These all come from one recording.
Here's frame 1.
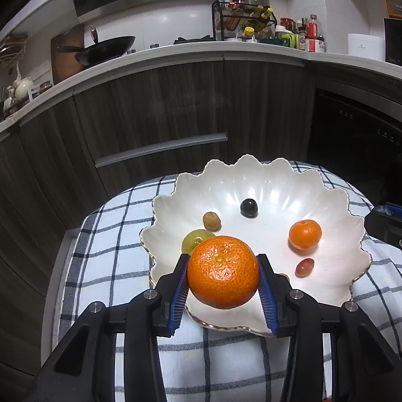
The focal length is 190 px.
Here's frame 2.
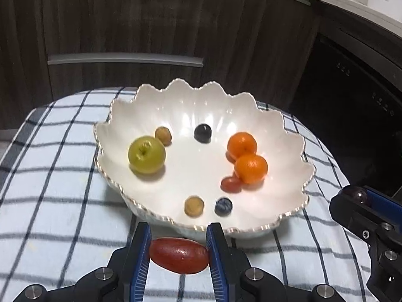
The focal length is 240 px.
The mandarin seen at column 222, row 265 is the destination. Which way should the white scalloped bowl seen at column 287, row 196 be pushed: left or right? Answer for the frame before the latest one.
left
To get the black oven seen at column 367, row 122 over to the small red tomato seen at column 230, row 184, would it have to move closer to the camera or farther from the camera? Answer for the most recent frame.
closer
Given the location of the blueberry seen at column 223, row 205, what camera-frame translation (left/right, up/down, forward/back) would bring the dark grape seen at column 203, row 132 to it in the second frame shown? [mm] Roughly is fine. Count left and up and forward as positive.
[-15, -100, -87]
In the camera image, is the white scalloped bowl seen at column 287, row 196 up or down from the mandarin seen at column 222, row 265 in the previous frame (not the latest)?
up
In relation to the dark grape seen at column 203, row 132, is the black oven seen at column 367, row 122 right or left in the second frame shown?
right
